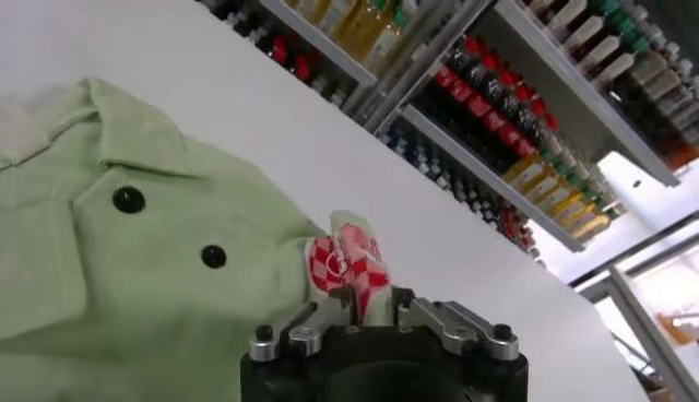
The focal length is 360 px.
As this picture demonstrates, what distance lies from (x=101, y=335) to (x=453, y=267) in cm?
37.2

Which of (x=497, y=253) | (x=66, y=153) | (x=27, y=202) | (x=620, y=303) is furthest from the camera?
(x=620, y=303)

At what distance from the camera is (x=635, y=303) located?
3.484 feet

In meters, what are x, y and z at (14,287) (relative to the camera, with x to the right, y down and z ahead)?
(-0.153, 0.037, 0.163)

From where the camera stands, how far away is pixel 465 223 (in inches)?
21.97

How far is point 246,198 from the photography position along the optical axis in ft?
0.944

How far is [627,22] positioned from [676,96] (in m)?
0.281

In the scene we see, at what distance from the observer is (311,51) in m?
1.119

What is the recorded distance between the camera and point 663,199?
5.424ft

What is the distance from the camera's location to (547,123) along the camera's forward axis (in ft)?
3.550

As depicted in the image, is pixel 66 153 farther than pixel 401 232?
No

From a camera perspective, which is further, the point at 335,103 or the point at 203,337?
the point at 335,103

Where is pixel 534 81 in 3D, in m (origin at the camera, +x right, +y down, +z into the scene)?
(0.675, -0.457, 1.307)

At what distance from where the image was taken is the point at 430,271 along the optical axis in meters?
0.407

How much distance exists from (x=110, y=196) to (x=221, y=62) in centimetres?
23.5

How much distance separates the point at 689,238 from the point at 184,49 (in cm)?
257.5

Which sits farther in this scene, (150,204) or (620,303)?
(620,303)

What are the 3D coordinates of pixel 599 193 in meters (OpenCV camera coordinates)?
(0.829, -0.043, 1.188)

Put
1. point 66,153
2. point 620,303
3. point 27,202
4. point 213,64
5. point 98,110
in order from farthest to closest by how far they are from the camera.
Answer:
point 620,303, point 213,64, point 98,110, point 66,153, point 27,202

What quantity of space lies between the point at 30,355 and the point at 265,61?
403 millimetres

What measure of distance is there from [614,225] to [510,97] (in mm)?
1185

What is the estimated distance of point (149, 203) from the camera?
0.763 ft

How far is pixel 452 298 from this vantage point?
40.1cm
